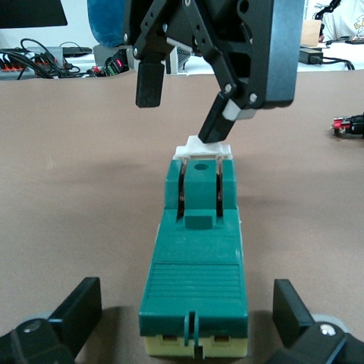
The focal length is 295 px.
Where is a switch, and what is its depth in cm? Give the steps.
Position in the image: (197, 265)
Opposite edges: (153, 250), (243, 250)
Size in the image = 243 - 153 = 90 px
Real size ≈ 4.2 cm
Distance from the camera = focal length × real size / size in the image = 295 × 4.2 / 90 = 13.8 cm
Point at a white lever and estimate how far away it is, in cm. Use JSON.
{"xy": [203, 146], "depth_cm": 20.9}
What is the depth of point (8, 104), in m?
0.49
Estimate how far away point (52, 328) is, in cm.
10.8
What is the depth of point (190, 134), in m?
0.36
